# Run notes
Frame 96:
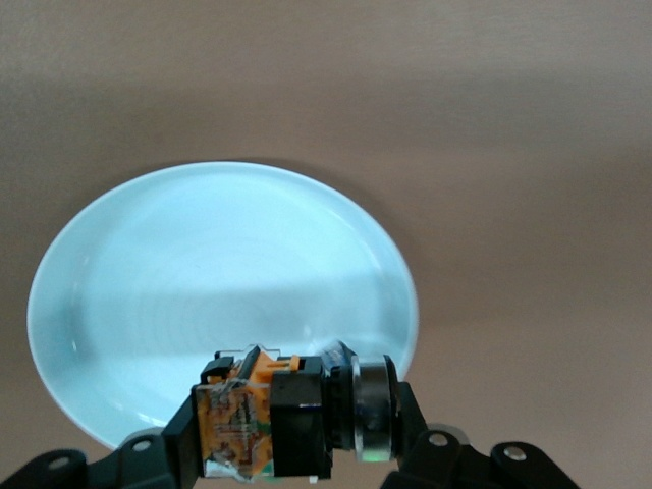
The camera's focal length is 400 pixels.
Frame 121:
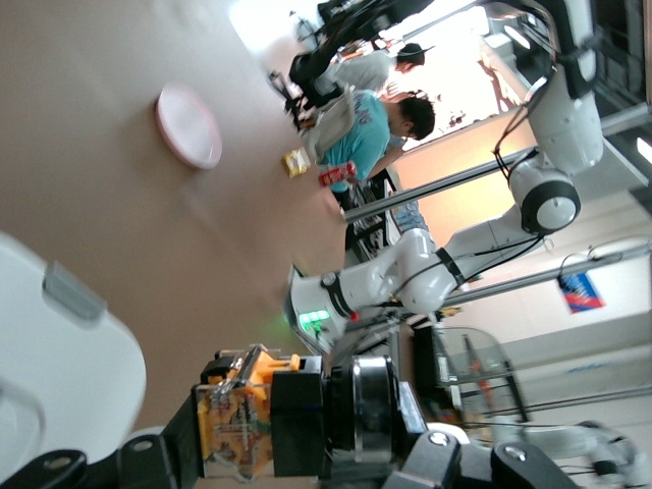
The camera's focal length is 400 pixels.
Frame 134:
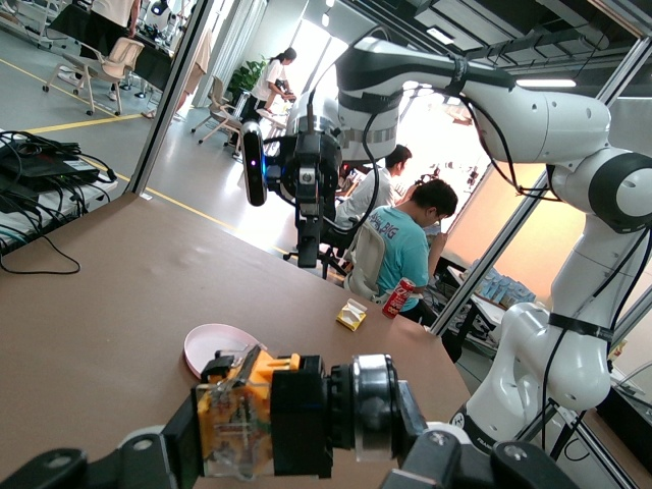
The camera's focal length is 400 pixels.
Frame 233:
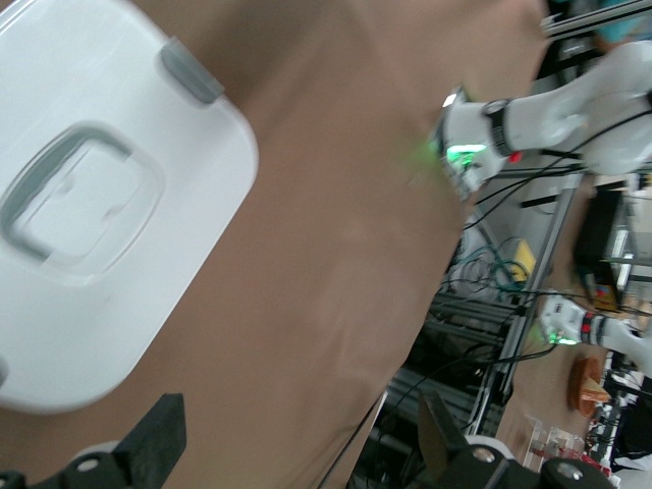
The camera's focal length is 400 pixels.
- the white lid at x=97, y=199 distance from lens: 0.35 metres
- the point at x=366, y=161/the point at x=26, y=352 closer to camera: The point at x=26, y=352
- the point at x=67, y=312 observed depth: 0.34 metres
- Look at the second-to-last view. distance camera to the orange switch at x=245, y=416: 0.12 metres
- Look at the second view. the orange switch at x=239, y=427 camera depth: 0.12 metres
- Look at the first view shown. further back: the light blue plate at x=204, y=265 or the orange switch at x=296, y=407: The light blue plate
